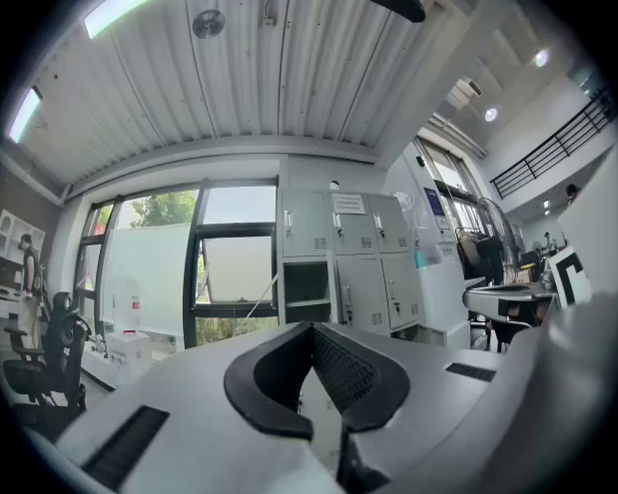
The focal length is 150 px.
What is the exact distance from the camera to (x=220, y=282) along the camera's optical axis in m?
1.540

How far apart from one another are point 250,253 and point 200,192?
101.7 cm

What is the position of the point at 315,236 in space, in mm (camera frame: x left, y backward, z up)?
(-40, -850, 62)

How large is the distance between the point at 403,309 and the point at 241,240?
5.463ft

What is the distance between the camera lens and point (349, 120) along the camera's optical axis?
1335 millimetres

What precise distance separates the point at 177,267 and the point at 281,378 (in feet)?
6.454

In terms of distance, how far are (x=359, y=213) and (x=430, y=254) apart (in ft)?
2.987

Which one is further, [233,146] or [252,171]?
[252,171]

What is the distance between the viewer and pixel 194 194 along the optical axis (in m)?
1.662

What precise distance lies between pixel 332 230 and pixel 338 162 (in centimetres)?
125.4

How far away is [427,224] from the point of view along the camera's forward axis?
47.81 inches

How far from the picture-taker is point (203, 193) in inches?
61.91

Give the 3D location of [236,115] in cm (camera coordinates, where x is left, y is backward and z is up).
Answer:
(76.8, -118.9, 137.7)

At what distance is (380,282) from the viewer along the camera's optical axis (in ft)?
2.714

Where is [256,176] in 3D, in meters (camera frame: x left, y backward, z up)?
(0.667, -1.740, 0.891)

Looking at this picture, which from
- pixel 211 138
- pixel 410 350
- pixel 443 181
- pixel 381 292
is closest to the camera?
pixel 410 350

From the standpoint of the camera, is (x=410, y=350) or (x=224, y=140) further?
(x=224, y=140)

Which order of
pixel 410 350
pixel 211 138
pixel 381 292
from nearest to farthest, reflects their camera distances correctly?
pixel 410 350 → pixel 381 292 → pixel 211 138

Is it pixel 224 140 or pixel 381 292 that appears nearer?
pixel 381 292

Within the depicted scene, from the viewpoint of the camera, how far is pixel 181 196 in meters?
1.630

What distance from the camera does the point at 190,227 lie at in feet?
4.700

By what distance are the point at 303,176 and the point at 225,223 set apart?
0.994m

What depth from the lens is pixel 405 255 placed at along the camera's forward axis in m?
0.910
